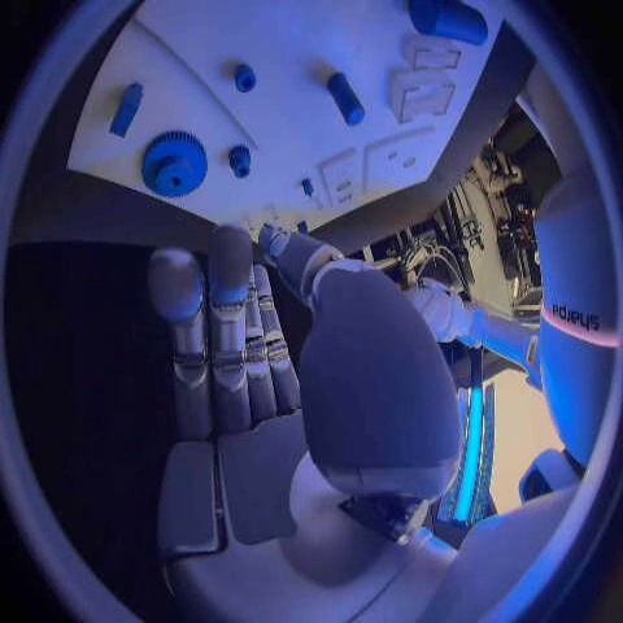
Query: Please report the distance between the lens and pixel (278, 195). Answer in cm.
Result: 22.8 cm, roughly.
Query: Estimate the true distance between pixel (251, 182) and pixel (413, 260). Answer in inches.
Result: Just about 61.4 in.
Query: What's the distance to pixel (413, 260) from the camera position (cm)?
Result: It's about 135.2 cm away.
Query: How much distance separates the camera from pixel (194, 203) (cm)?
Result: Depth: 16.9 cm.
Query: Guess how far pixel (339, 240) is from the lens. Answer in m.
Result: About 0.516 m from the camera.
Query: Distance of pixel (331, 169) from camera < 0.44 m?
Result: yes
